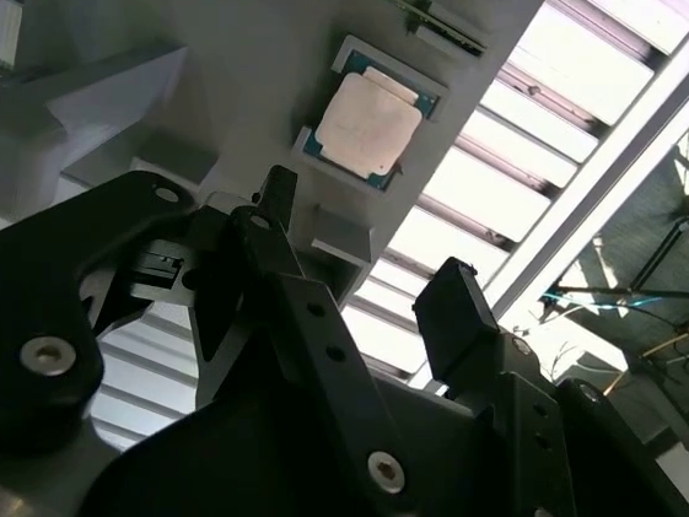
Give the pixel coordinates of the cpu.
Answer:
(367,125)

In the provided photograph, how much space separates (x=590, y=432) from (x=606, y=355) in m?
1.450

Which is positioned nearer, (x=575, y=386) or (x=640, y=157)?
(x=575, y=386)

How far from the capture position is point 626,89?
0.251 meters

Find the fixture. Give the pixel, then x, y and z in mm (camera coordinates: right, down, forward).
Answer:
[92, 103], at (-82, -51, 156)

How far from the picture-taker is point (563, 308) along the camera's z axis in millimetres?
1281

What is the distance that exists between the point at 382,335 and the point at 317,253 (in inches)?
3.13

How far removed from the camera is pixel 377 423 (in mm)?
69

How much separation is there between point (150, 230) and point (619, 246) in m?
1.353

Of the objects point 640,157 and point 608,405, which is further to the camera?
point 640,157

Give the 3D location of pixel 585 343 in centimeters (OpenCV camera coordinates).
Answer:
(66.9, 23.6, 135.7)

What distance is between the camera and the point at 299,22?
22.9 centimetres

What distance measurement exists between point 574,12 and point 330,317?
8.91 inches

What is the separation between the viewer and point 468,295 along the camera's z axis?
134 millimetres

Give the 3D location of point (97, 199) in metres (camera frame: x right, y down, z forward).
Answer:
(-0.047, -0.011, 0.092)

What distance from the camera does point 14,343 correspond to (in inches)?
2.32

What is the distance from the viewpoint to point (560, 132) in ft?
0.861

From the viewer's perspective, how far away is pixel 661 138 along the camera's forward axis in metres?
0.262

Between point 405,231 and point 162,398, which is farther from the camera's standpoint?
point 162,398
